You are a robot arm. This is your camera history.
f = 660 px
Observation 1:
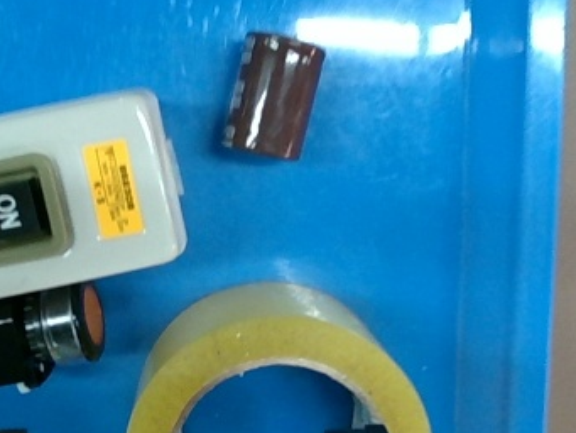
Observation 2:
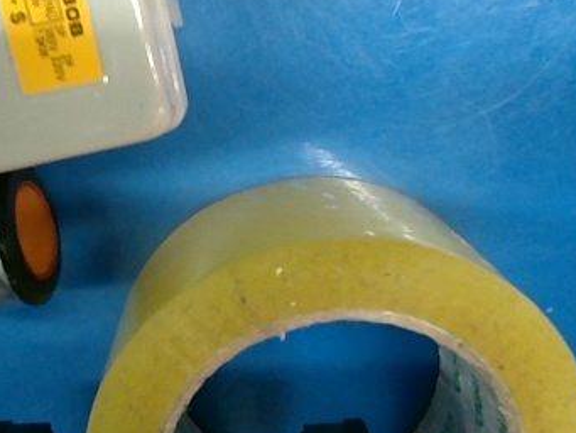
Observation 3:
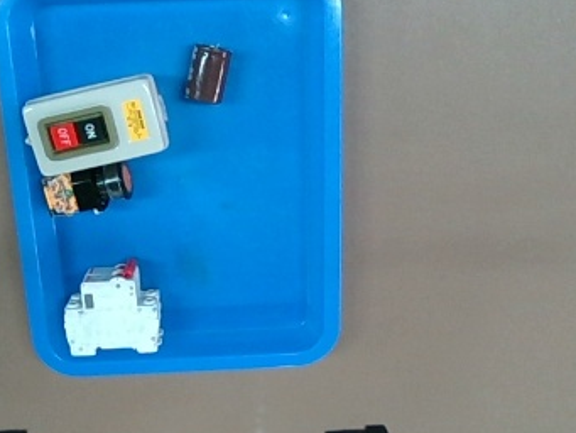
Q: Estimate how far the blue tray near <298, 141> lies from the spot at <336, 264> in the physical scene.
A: 10.7cm.
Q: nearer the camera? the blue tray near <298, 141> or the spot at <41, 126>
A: The spot at <41, 126>.
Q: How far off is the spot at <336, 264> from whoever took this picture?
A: 55.2cm.
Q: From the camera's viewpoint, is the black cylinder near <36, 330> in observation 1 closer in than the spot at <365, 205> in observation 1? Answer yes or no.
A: Yes.
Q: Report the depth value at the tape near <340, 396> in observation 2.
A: 19.2cm.
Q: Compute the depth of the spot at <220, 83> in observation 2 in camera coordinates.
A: 16.0cm.
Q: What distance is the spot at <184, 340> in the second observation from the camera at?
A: 12.6cm.
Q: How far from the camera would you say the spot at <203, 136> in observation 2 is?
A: 16.3cm.
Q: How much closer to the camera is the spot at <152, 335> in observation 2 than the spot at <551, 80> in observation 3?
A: 43.5cm.
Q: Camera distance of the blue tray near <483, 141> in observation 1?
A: 26.3cm.
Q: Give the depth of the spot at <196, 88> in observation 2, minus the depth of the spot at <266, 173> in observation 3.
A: -39.3cm.
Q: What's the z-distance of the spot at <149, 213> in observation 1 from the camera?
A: 20.7cm.
